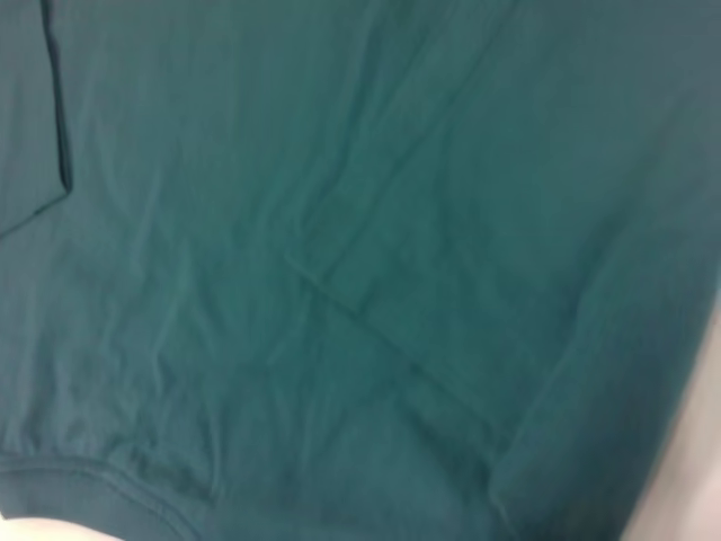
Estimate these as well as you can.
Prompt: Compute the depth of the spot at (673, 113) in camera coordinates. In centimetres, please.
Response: The depth is 21.5 centimetres.

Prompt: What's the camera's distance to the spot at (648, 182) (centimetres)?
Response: The spot at (648, 182) sits about 22.2 centimetres away.

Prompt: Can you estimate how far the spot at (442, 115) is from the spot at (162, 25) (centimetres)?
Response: Roughly 16.2 centimetres.

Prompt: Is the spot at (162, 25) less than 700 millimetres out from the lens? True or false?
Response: true

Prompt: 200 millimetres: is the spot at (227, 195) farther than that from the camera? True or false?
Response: true

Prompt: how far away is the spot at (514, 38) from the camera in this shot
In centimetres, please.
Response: Looks like 23.9 centimetres.

